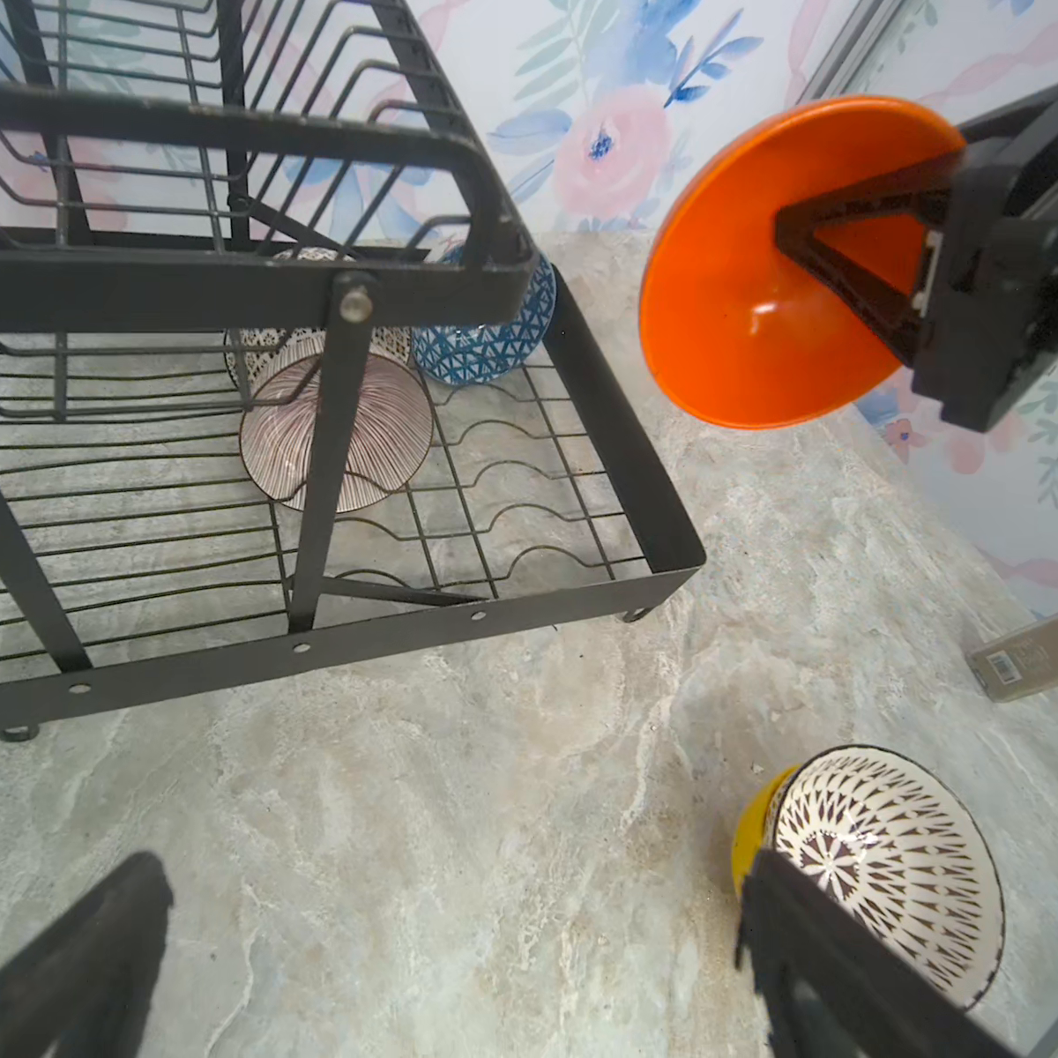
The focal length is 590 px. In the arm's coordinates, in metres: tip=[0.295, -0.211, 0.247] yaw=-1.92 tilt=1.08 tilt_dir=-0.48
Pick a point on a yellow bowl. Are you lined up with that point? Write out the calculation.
Yellow bowl: pixel (755, 825)
Going straight down, the gripper lands at: (330, 944)
Error right in the picture ≈ 0.214 m
Error up in the picture ≈ 0.048 m
Picture right, in the arm's axes = (cos(yaw), sin(yaw)) = (cos(-1.92), sin(-1.92)) = (-0.342, -0.940)
Picture up, in the arm's axes = (-sin(yaw), cos(yaw)) = (0.940, -0.342)
Move = error right × picture right + error up × picture up = 0.214 × (-0.342, -0.940) + 0.048 × (0.940, -0.342) = (-0.028, -0.218) m
Goal = tip + move = (0.295, -0.211) + (-0.028, -0.218) = (0.267, -0.429) m
Distance to move = √((-0.028)² + (-0.218)²) = 0.220 m
Lined up (within 0.02 m)? 0.220 ≥ 0.02, so no
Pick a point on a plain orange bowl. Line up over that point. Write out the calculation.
Plain orange bowl: pixel (750, 274)
Going straight down, the gripper lands at: (330, 944)
Error right in the picture ≈ 0.132 m
Error up in the picture ≈ 0.215 m
Picture right, in the arm's axes = (cos(yaw), sin(yaw)) = (cos(-1.92), sin(-1.92)) = (-0.342, -0.940)
Picture up, in the arm's axes = (-sin(yaw), cos(yaw)) = (0.940, -0.342)
Move = error right × picture right + error up × picture up = 0.132 × (-0.342, -0.940) + 0.215 × (0.940, -0.342) = (0.157, -0.198) m
Goal = tip + move = (0.295, -0.211) + (0.157, -0.198) = (0.452, -0.409) m
Distance to move = √(0.157² + (-0.198)²) = 0.253 m
Lined up before moving (within 0.02 m)? 0.253 ≥ 0.02, so no
